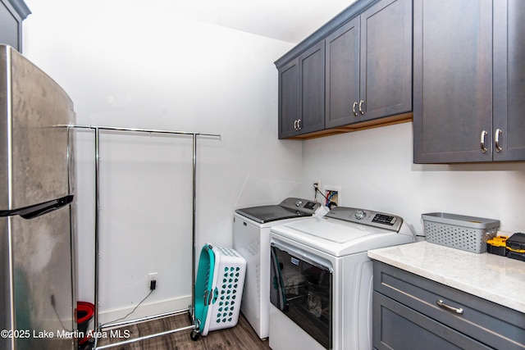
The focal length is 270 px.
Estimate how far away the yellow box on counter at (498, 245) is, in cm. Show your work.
Edges: (486, 246), (506, 246)
True size ≈ 9.8 cm
Size in the image = 506 - 486 = 20 px
Depth = focal length × true size / size in the image = 270 × 9.8 / 20 = 132.3 cm
